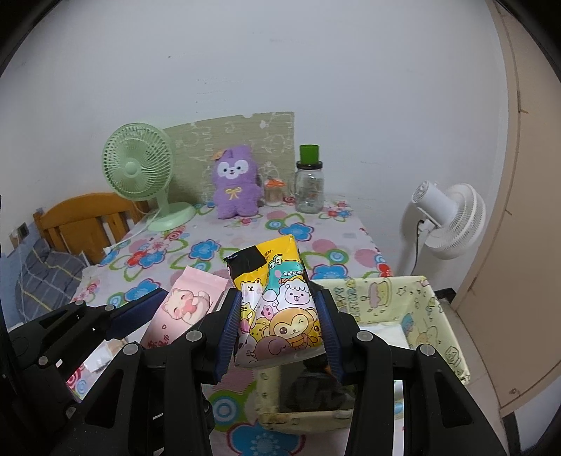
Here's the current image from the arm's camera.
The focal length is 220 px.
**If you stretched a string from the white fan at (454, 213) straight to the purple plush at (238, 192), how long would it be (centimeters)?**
approx. 68.9 cm

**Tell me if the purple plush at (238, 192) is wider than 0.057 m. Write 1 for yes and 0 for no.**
1

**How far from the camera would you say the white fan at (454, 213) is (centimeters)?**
approx. 53.0 cm

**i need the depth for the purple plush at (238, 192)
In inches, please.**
approx. 22.6 in

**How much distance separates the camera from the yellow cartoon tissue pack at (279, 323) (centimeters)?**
approx. 10.2 cm

